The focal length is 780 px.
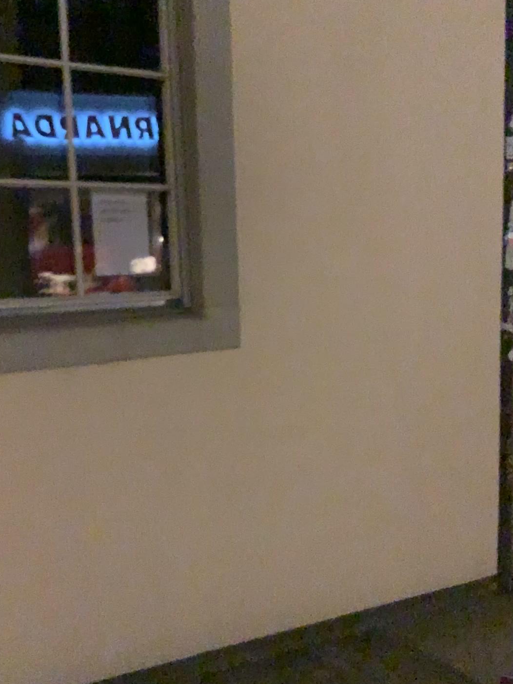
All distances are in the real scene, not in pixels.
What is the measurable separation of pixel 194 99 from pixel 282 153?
41cm

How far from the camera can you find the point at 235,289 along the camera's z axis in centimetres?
285

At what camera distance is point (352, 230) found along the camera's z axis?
3151 mm

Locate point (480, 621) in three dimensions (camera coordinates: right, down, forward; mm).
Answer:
(983, 1232, 3443)

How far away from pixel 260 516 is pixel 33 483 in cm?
93

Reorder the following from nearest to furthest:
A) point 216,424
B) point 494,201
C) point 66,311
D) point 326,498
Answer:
point 66,311 < point 216,424 < point 326,498 < point 494,201

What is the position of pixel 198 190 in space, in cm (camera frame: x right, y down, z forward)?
(-20, -53, 273)

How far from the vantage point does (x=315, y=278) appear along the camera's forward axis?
3064mm

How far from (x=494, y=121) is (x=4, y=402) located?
8.34ft

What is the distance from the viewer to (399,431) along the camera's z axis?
3.40 m

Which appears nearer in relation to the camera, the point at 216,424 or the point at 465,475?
the point at 216,424

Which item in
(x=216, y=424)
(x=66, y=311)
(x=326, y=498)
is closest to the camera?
(x=66, y=311)

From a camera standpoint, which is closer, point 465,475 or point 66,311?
point 66,311

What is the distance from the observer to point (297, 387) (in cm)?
305

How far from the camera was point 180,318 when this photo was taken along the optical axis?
8.99 ft

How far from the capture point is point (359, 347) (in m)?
3.22

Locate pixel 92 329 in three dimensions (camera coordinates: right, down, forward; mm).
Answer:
(-537, -41, 2555)

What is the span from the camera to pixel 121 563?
2.67 metres

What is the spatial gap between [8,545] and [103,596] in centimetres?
40

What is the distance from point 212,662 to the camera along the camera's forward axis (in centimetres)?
292

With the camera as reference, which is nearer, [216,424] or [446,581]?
[216,424]

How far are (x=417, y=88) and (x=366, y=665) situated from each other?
2339mm

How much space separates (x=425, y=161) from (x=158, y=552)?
1.95 meters
